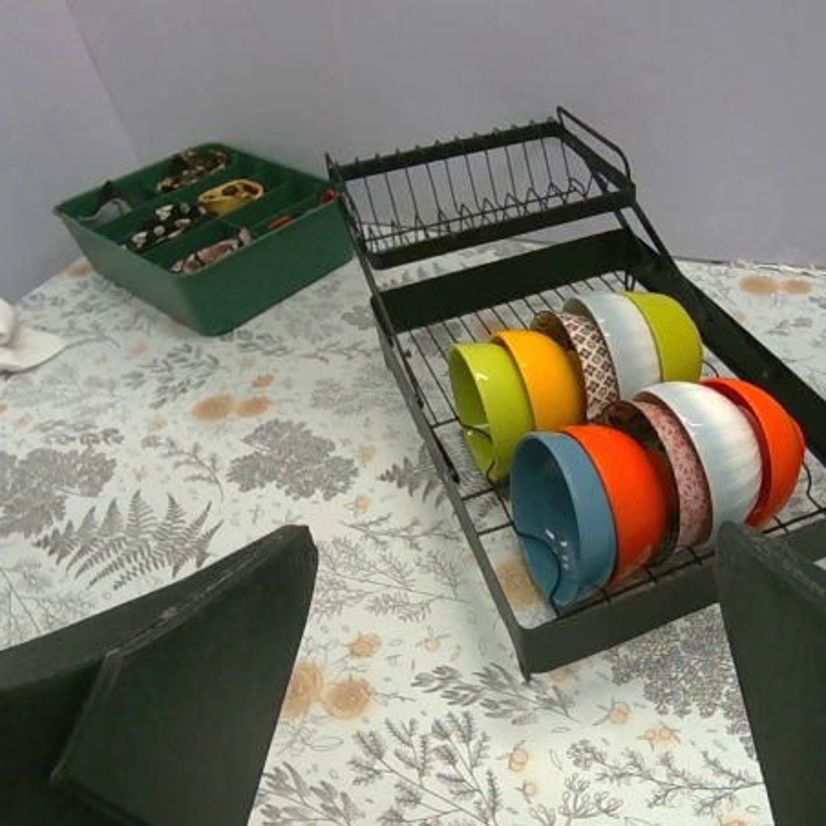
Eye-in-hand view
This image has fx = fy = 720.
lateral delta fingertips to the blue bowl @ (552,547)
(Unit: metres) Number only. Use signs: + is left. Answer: -0.024
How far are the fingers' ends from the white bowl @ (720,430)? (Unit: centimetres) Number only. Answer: 32.9
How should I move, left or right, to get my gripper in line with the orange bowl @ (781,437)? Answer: right
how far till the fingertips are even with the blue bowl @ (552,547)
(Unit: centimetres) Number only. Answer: 19.4
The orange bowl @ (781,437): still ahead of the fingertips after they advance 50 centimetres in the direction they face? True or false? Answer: false
